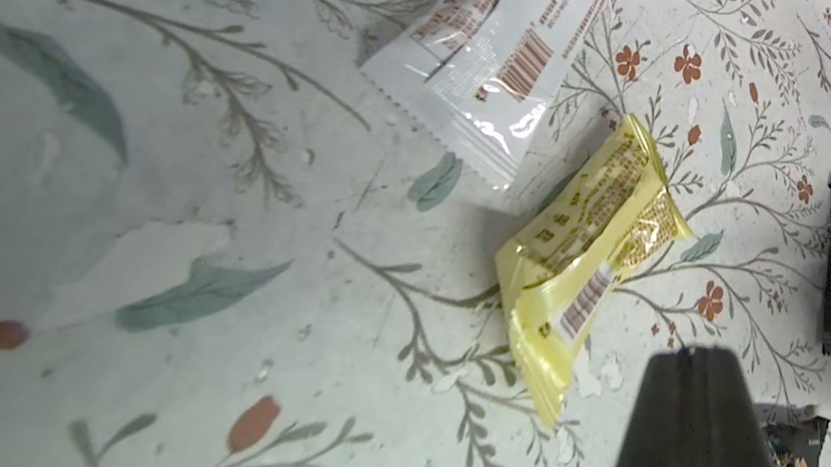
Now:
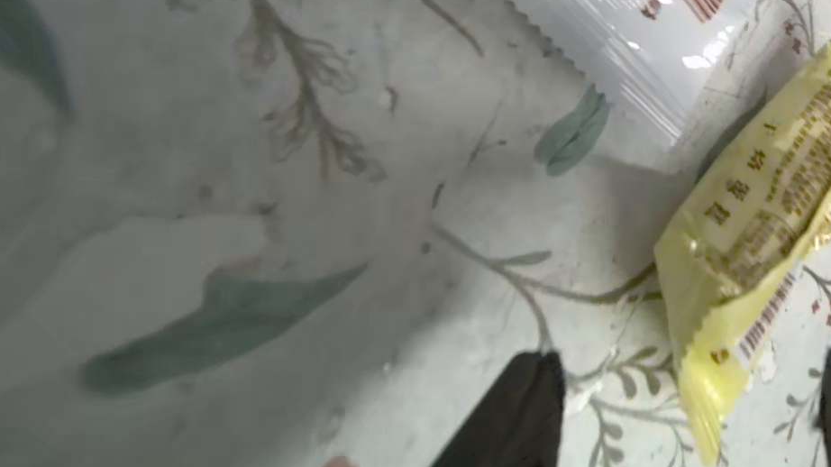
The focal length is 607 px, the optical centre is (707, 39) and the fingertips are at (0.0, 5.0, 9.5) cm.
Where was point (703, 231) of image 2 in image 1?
[530, 243]
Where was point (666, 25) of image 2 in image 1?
[493, 105]
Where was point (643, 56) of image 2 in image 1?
[479, 126]
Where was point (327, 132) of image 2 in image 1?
[269, 176]
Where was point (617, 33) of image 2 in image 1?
[459, 111]
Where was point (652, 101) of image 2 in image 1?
[490, 157]
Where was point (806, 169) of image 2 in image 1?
[605, 198]
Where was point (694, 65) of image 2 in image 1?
[518, 132]
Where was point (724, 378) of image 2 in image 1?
[553, 352]
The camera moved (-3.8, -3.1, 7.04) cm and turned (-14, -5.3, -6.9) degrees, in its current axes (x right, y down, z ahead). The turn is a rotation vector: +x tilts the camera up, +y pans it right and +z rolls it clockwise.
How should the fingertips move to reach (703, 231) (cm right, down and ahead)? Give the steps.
In image 1: (530, 243)
Lens distortion: small
Without the rotation = (530, 243) rotated by (14, 5.3, 6.9) degrees = (583, 68)
Disparity in y = 68 - 231 = -163 px
Pixels from centre = 68 - 39 = 29 px
Depth = (focal length * move down - pixels from centre * move ahead) / disparity = (607 * (-3.1) - 29 * 7.04) / (-163) = (-1881.7 - 204.16) / (-163) = -2085.86 / (-163) = 12.8 cm
Right of the camera ~ -0.1 cm
Down from the camera ~ 3.8 cm
Offset = (right, down, depth) - fingertips = (-0.1, 3.8, 12.8) - (0.0, 5.0, 9.5) = (-0.1, -1.2, 3.3) cm
Would the fingertips close on that exact spot? no
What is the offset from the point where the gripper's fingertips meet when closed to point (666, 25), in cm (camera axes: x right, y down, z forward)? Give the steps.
In image 1: (493, 105)
Lens distortion: small
Without the rotation = (493, 105) rotated by (14, 5.3, 6.9) degrees = (556, -66)
Disparity in x = 556 - 666 = -110 px
Pixels from centre = 556 - 707 = -151 px
Depth = (focal length * move right - pixels from centre * move ahead) / disparity = (607 * (-3.8) - (-151) * 7.04) / (-110) = (-2306.6 - (-1063.04)) / (-110) = -1243.56 / (-110) = 11.3 cm
Right of the camera = (x - centre x) * depth / focal length = (666 - 707) * 11.3 / 607 = -0.8 cm
Down from the camera = (y - centre y) * depth / focal length = (25 - 39) * 11.3 / 607 = -0.3 cm
Offset = (right, down, depth) - fingertips = (-0.8, -0.3, 11.3) - (0.0, 5.0, 9.5) = (-0.8, -5.3, 1.8) cm
Would the fingertips close on that exact spot? no
